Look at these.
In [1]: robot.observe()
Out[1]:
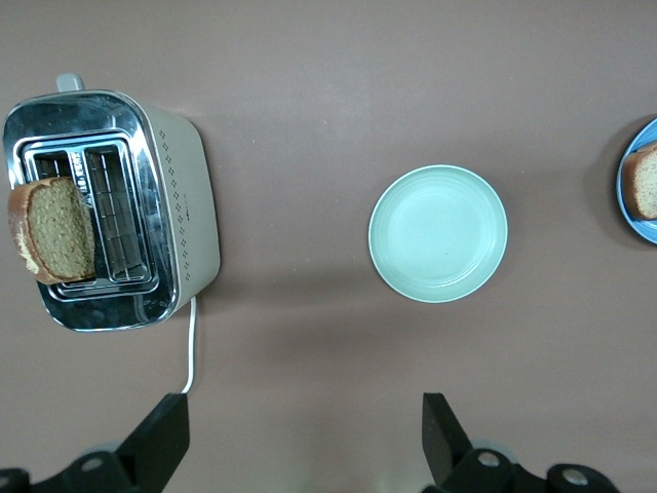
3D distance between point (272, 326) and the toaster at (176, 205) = 26.1 cm
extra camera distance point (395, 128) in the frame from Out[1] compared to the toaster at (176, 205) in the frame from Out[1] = 13.1 cm
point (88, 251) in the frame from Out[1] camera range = 42.5 cm
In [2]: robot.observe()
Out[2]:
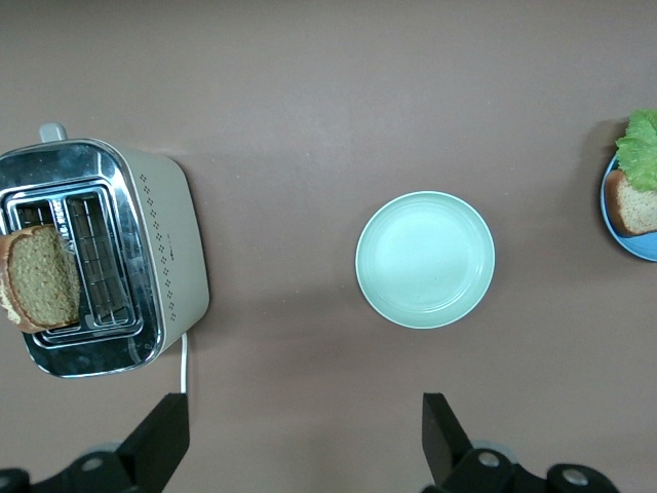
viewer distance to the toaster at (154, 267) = 42.1 cm
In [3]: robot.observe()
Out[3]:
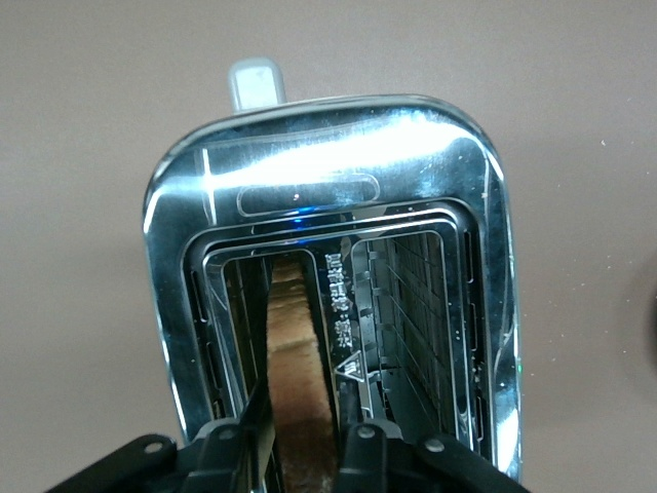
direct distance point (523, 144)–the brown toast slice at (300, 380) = 29.9 cm
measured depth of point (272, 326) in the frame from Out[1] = 61.9 cm
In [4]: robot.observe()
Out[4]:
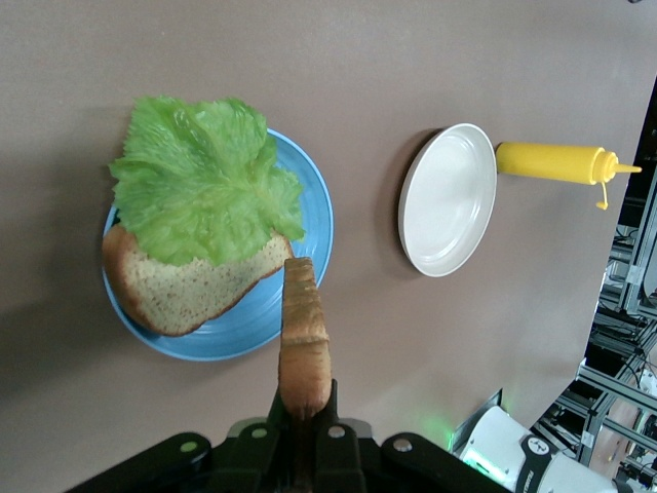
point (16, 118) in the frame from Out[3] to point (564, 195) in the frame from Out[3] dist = 45.9 cm
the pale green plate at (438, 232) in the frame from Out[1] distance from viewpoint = 58.5 cm
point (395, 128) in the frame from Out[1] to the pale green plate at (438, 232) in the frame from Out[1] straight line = 16.2 cm
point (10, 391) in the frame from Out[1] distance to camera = 64.3 cm
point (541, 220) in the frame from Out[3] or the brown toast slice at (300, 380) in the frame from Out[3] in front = The brown toast slice at (300, 380) in the frame from Out[3]
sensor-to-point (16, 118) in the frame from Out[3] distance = 31.3 cm
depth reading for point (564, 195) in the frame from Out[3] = 34.8 cm
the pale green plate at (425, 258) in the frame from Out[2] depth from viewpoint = 58.5 cm
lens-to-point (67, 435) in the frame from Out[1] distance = 65.6 cm
